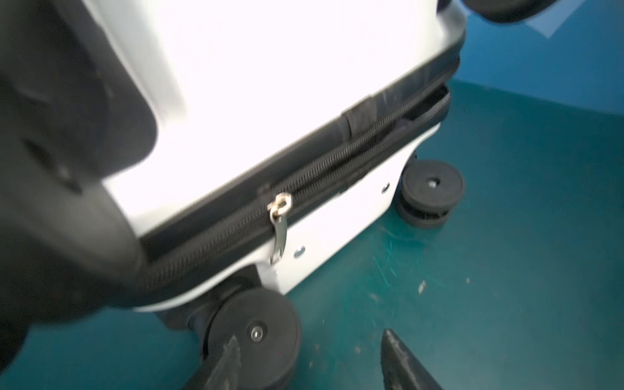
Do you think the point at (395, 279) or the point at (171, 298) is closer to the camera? the point at (171, 298)
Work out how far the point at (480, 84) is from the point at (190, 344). 632mm
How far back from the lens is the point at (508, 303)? 182mm
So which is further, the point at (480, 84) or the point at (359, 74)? the point at (480, 84)
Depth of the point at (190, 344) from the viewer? 169mm
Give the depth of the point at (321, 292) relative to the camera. 192mm
